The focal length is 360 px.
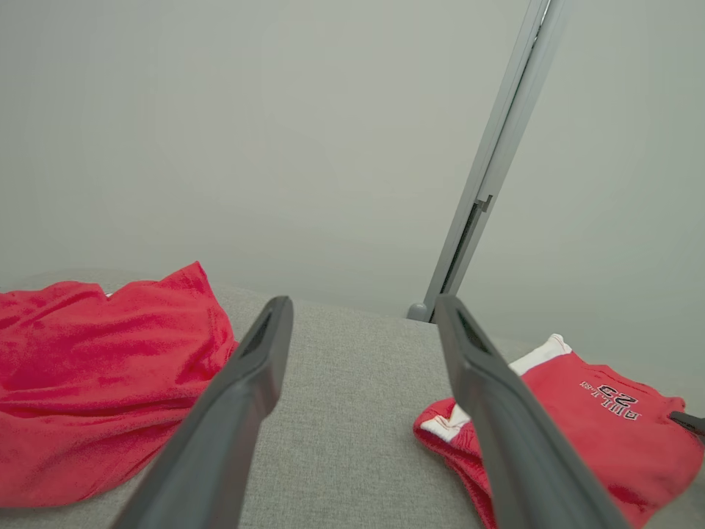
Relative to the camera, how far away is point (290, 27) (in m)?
0.588

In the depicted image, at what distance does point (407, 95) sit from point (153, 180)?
0.481 m

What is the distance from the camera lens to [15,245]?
0.730 m

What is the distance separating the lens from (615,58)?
591 millimetres

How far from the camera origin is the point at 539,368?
375 mm

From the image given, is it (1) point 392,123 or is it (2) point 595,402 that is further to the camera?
(1) point 392,123

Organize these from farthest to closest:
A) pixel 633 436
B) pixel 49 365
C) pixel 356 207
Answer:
pixel 356 207 → pixel 633 436 → pixel 49 365

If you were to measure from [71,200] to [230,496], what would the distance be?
0.826 metres

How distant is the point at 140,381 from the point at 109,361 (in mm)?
36

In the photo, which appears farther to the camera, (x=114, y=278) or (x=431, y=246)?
(x=431, y=246)

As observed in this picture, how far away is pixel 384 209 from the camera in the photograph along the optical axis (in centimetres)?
70.2

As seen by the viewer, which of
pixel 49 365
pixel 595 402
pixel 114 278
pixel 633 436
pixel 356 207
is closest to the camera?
pixel 49 365

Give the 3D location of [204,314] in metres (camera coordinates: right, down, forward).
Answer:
(-0.116, 0.040, 0.288)

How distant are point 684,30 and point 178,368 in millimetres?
885

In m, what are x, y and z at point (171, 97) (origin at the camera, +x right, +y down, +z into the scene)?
(-0.303, -0.280, 0.626)

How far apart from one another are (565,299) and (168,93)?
871 millimetres

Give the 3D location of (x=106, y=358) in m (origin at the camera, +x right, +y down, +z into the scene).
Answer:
(-0.161, 0.062, 0.239)

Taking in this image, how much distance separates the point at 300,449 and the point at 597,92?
28.89 inches

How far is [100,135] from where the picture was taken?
648 mm

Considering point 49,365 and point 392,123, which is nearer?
point 49,365

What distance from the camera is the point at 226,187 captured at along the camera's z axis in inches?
27.03

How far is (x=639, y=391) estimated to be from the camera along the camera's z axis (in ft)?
1.191

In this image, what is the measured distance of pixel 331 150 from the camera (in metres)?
0.661
